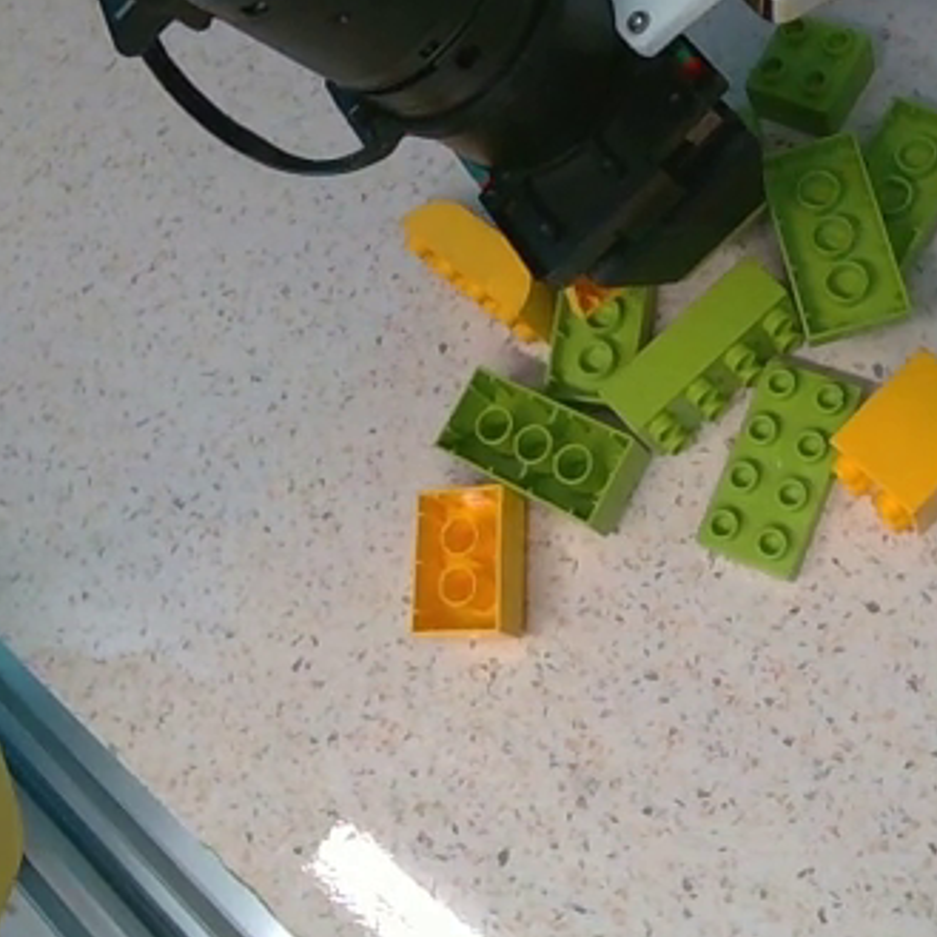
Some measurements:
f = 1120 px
Input: Estimate the left/right move needed to align the gripper with the legos @ column 699, row 351. Reply in plain English.
Output: The arm's lateral step to align the jaws with the legos @ column 699, row 351 is 4.5 centimetres to the right.
Input: Forward gap along the gripper's pointing direction between gripper tips and the legos @ column 699, row 351? Reply in plain English.
Output: In the gripper's forward direction, the gap from the tips to the legos @ column 699, row 351 measures 24.6 centimetres.
